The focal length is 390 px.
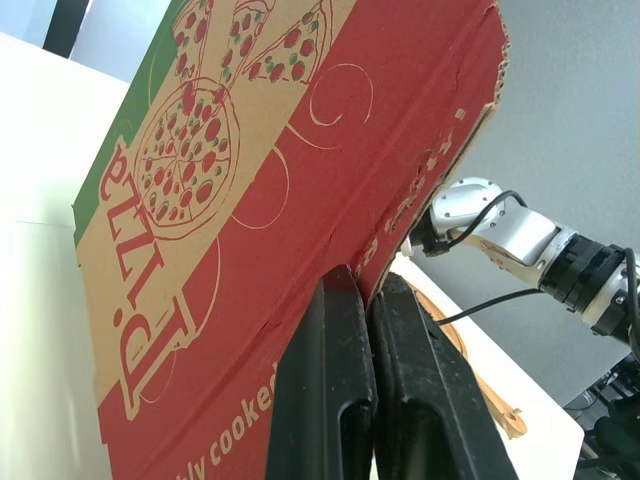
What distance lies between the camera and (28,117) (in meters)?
0.388

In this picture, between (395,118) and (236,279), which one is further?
(236,279)

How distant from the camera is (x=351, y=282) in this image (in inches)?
3.32

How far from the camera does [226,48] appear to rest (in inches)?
6.99

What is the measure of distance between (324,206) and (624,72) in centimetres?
73.3

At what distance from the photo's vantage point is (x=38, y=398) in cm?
19.2

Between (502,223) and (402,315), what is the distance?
12.49 inches

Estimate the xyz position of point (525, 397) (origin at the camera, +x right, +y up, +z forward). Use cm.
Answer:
(29.9, -22.8, 57.3)

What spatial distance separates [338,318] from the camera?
0.070 metres

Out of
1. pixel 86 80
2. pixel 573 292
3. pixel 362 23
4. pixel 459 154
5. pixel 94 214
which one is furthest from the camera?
pixel 86 80

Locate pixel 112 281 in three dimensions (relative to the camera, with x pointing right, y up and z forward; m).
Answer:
(-0.113, -0.022, 0.212)

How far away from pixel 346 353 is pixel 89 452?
0.184m

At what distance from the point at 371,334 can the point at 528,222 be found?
1.073ft

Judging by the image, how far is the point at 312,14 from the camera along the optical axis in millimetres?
140

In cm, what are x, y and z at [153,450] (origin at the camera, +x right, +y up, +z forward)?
(-6.4, -7.9, 14.8)

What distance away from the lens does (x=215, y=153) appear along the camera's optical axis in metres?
0.167

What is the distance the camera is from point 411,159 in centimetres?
9.4

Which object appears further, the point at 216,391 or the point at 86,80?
the point at 86,80

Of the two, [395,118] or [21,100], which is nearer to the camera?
[395,118]

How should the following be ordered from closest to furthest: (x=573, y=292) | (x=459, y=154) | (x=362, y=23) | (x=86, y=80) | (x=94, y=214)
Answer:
1. (x=459, y=154)
2. (x=362, y=23)
3. (x=94, y=214)
4. (x=573, y=292)
5. (x=86, y=80)

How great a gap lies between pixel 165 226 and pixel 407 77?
0.129 metres

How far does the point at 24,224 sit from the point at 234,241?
0.226 meters

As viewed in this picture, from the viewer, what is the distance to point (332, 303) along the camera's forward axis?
7.4 cm
